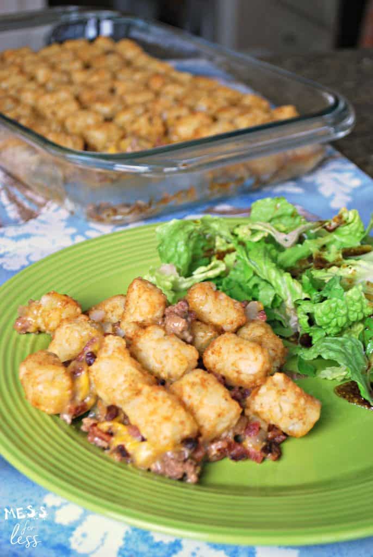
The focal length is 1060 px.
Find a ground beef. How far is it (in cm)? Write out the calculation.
Location: (177, 466)
Opposite edges: (154, 462), (200, 471)
Span in the image = √((200 − 154)² + (471 − 462)²) = 47 px
Physical span ≈ 1.7 cm
Distance = focal length × physical span ÷ span in the image = 1060 × 1.7 ÷ 47 = 38.3 cm
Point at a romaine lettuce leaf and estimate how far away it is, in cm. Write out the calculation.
Location: (274, 278)
Opposite edges: (243, 246), (297, 329)
Span in the image = √((297 − 243)² + (329 − 246)²) = 99 px
Physical span ≈ 4.7 cm
Distance = focal length × physical span ÷ span in the image = 1060 × 4.7 ÷ 99 = 50.3 cm
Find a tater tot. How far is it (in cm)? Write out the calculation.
Location: (117, 372)
Opposite edges: (106, 335), (123, 408)
Span in the image = √((123 − 106)² + (408 − 335)²) = 75 px
Physical span ≈ 2.9 cm
Distance = focal length × physical span ÷ span in the image = 1060 × 2.9 ÷ 75 = 41.0 cm
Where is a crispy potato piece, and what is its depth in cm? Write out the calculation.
Location: (160, 417)
Opposite edges: (134, 396), (186, 438)
Span in the image = √((186 − 134)² + (438 − 396)²) = 67 px
Physical span ≈ 2.5 cm
Distance = focal length × physical span ÷ span in the image = 1060 × 2.5 ÷ 67 = 39.6 cm
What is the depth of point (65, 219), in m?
0.610
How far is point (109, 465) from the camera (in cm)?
39.3
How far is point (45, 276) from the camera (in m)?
0.508
